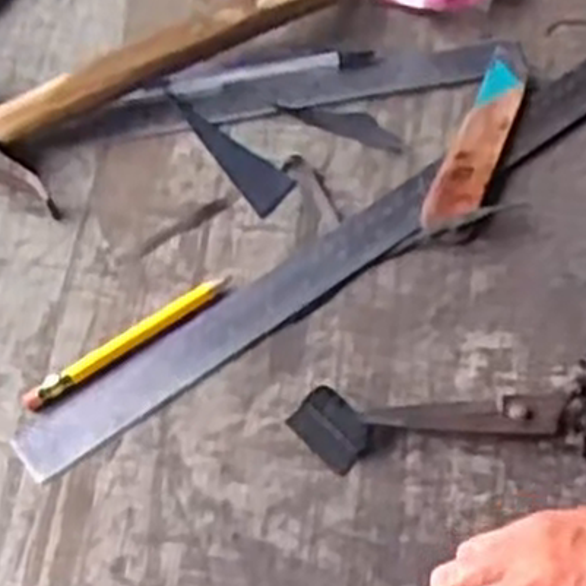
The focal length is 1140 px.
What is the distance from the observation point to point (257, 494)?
1.855 feet

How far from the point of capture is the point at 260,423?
0.590 metres

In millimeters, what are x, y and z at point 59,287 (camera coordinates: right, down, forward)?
(-128, -3, 627)

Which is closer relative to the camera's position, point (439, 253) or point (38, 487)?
point (38, 487)

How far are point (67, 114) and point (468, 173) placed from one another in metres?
0.230

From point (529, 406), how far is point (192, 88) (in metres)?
0.280

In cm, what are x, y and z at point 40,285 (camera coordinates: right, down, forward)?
(-13.9, -0.4, 63.0)

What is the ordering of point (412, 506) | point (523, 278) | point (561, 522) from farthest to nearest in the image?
point (523, 278)
point (412, 506)
point (561, 522)

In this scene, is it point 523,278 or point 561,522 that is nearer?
point 561,522

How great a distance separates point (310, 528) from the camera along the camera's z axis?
55.7 centimetres

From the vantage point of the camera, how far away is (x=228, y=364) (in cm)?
60.3

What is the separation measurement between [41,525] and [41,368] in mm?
88

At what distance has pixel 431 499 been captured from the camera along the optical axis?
56.2 centimetres

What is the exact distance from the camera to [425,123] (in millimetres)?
682

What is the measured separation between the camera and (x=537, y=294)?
2.043 ft

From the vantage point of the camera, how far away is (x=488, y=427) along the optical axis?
0.571m

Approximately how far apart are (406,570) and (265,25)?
33.9 cm

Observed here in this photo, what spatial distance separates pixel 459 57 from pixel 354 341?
8.02 inches

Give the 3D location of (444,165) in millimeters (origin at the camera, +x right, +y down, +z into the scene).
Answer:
(86, -72, 656)

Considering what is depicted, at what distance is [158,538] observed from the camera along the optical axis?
1.819ft

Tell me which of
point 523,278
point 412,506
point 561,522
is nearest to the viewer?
point 561,522

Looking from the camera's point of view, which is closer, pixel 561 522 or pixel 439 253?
pixel 561 522

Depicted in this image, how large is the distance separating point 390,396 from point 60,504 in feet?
0.579
